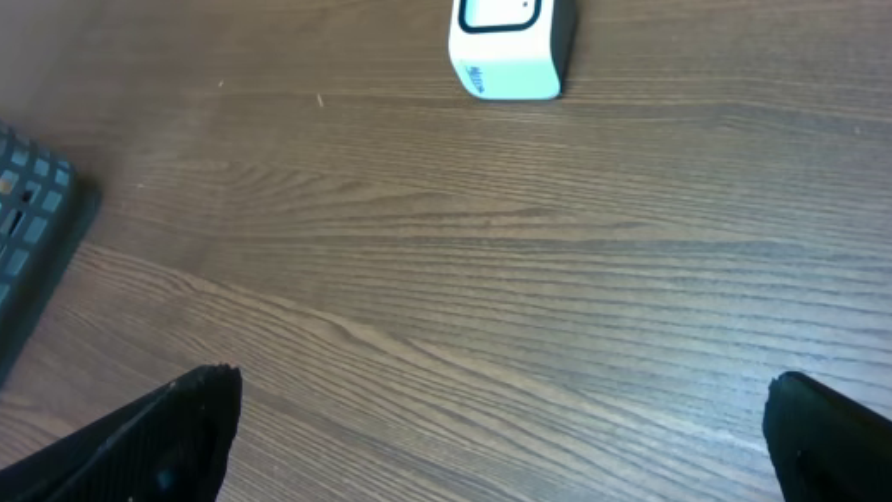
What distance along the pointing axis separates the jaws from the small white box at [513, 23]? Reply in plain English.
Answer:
Along where the gripper points, the separation between its tips and the small white box is 38 cm.
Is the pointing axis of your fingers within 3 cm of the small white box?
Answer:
yes
